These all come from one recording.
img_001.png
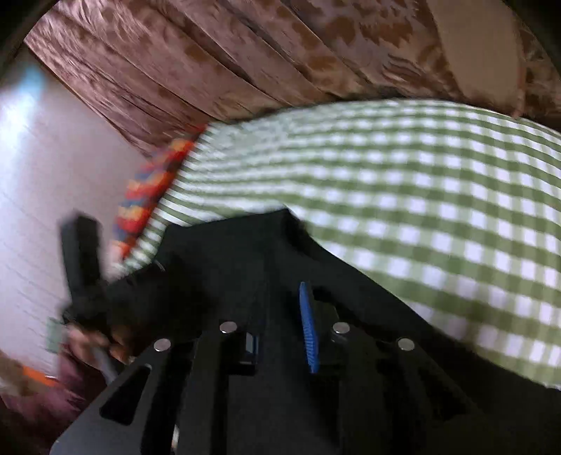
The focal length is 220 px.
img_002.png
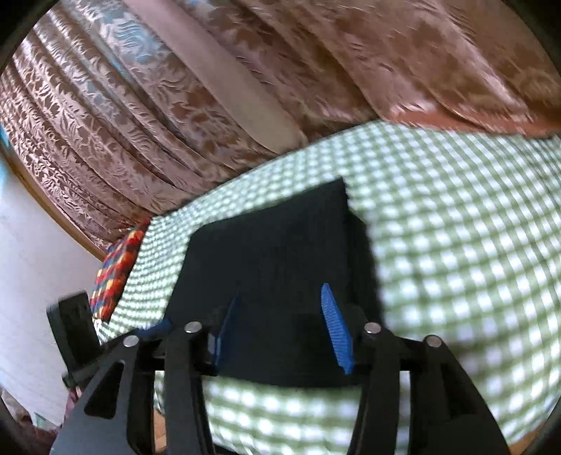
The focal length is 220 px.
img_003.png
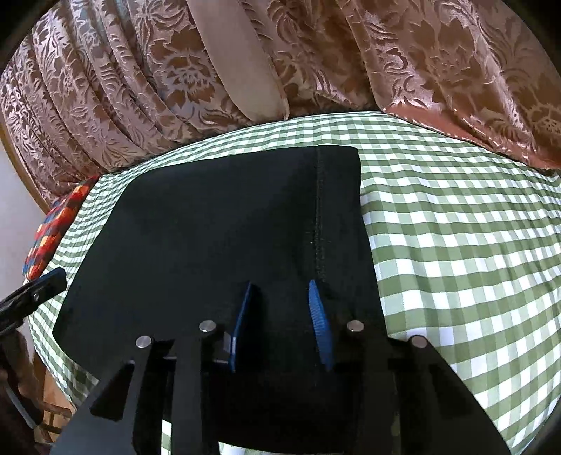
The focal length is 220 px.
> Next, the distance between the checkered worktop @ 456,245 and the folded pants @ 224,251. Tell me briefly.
roughly 197 millimetres
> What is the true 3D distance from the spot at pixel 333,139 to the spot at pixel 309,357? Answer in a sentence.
It's about 292 millimetres.
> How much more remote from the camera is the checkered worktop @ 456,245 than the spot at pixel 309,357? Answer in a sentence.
The checkered worktop @ 456,245 is 50 millimetres farther back.
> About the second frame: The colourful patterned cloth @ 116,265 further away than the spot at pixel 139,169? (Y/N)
Y
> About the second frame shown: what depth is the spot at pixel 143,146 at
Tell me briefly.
Roughly 460 millimetres from the viewpoint.
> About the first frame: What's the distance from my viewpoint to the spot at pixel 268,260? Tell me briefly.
Looks like 186 millimetres.
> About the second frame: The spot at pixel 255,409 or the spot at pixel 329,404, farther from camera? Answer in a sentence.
The spot at pixel 255,409 is the farther one.
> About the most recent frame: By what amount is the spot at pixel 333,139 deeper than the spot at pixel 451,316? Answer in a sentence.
The gap is 183 millimetres.
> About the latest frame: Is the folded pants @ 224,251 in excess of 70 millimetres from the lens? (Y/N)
Y
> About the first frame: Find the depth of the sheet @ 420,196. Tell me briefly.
Maybe 152 millimetres.
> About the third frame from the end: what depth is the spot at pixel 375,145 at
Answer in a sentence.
The camera is 206 millimetres from the spot at pixel 375,145.
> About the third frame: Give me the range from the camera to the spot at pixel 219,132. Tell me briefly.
Close to 447 millimetres.
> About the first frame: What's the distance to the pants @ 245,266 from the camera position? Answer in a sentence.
That's 208 millimetres.
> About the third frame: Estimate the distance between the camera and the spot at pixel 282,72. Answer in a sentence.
The spot at pixel 282,72 sits about 301 millimetres away.
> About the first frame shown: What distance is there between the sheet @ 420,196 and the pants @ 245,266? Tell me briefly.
Best guess: 175 millimetres.
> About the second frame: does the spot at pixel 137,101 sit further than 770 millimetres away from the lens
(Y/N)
N
